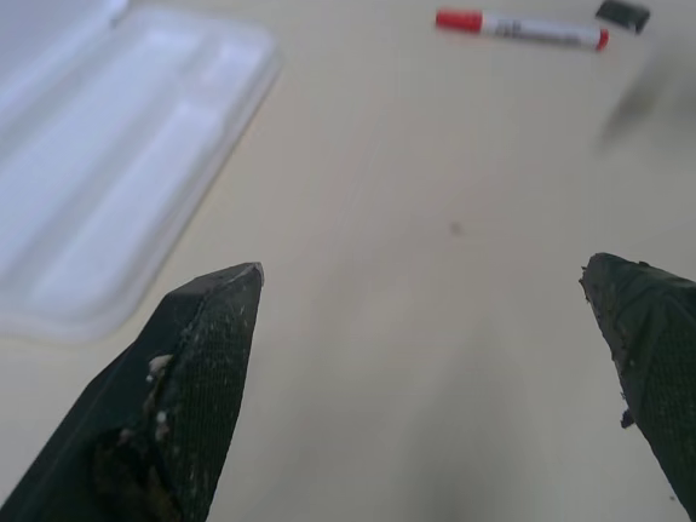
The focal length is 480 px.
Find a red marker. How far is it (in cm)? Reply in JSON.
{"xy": [472, 21], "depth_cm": 33.5}
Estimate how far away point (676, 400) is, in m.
0.07
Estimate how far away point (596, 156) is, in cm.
26.3
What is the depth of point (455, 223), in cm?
21.1
